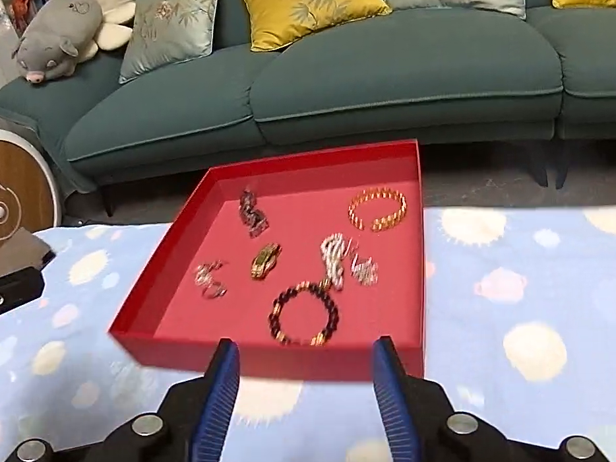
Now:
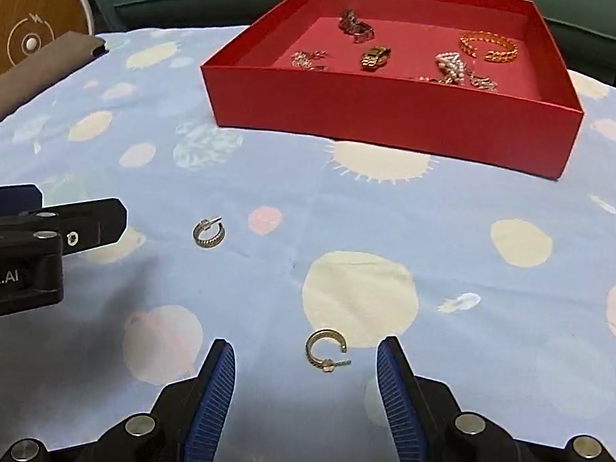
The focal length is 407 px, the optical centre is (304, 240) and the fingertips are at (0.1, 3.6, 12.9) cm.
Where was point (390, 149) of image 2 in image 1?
[270, 382]
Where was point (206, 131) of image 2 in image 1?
[132, 371]
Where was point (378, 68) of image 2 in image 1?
[266, 275]
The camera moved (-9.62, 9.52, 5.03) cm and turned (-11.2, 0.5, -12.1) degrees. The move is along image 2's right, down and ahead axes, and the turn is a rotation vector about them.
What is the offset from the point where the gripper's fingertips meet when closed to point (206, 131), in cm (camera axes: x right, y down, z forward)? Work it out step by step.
In image 1: (132, 371)
Lens distortion: too large to triangulate
Depth ≈ 27.9 cm
Right of the camera ≈ -7.0 cm
Down from the camera ≈ -7.8 cm
From the fingertips = (right, down, depth) − fingertips = (-7.0, -7.8, 27.9) − (0.1, 3.6, 12.9) = (-7.1, -11.4, 15.0) cm
Would closing now pinch that exact spot? no
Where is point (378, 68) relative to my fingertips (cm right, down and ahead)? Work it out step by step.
In image 1: (266, 275)
Lens distortion: too large to triangulate
Depth ≈ 31.7 cm
Right of the camera ≈ 6.2 cm
Down from the camera ≈ -14.5 cm
From the fingertips = (right, down, depth) − fingertips = (6.2, -14.5, 31.7) − (0.1, 3.6, 12.9) = (6.1, -18.1, 18.8) cm
Would closing now pinch that exact spot? no
